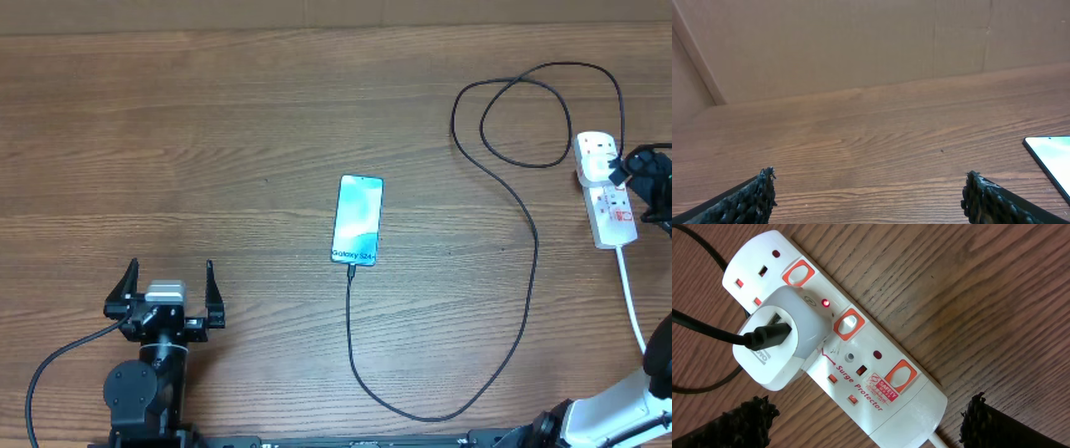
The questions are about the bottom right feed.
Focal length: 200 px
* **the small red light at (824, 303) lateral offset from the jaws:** Left by 33 millimetres.
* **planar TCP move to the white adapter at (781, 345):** Left by 54 millimetres / up by 13 millimetres.
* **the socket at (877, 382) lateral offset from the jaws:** Right by 6 millimetres.
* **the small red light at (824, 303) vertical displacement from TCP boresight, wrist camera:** Up by 30 millimetres.
